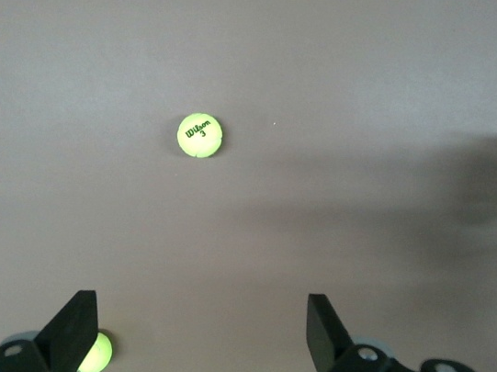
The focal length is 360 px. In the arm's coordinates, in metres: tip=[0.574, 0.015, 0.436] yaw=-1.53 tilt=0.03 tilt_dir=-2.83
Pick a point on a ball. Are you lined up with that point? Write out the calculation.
Ball: at (200, 135)
Going straight down, the gripper lands at: (217, 186)
Error right in the image ≈ -0.022 m
Error up in the image ≈ 0.085 m
Image right, in the arm's axes = (cos(yaw), sin(yaw)) = (cos(-1.53), sin(-1.53)) = (0.041, -0.999)
Image up, in the arm's axes = (-sin(yaw), cos(yaw)) = (0.999, 0.041)
Move = error right × image right + error up × image up = -0.022 × (0.041, -0.999) + 0.085 × (0.999, 0.041) = (0.084, 0.025) m
Target = tip + move = (0.574, 0.015) + (0.084, 0.025) = (0.658, 0.040) m
Distance to move = √(0.084² + 0.025²) = 0.088 m
Lined up (within 0.02 m)? 0.088 ≥ 0.02, so no
